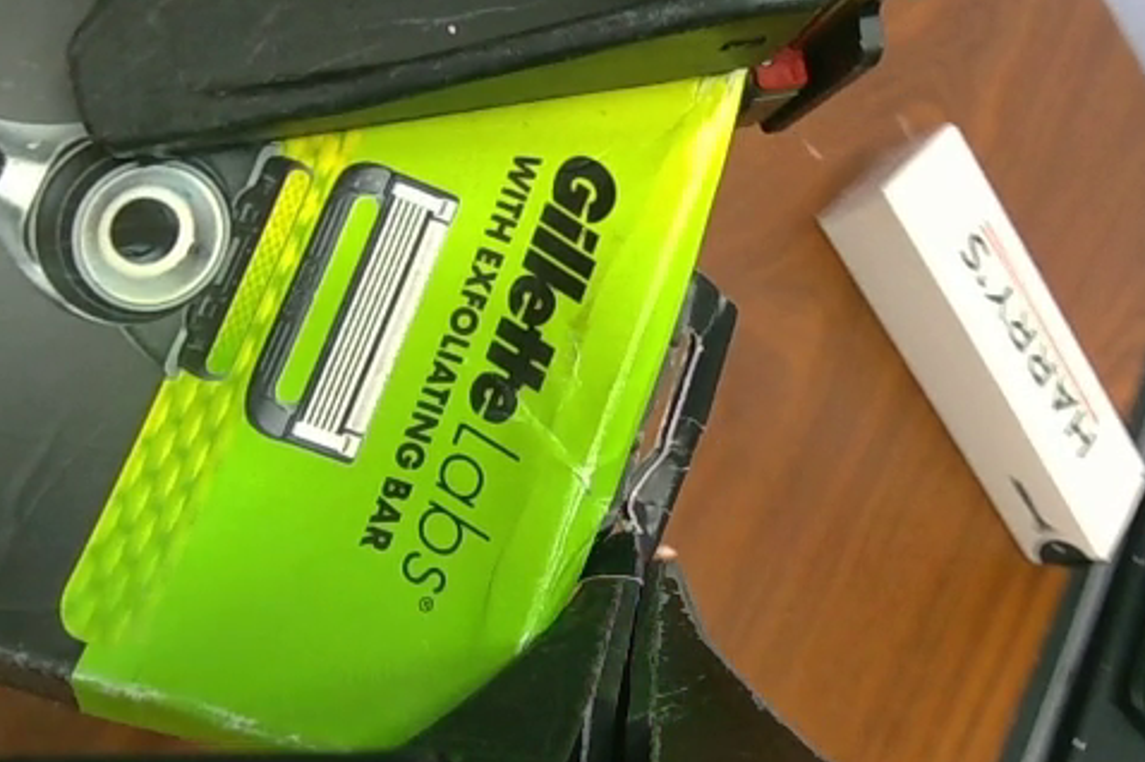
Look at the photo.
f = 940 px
Q: Of the two, the white box at (925,238) and the black-and-lime pack at (281,413), which one is farther back?
A: the white box
Q: Wider than 6 inches? I mean the white box at (925,238). Answer yes or no.
A: no
Q: need distance the black-and-lime pack at (281,413) to the white box at (925,238)
A: 10.2 inches
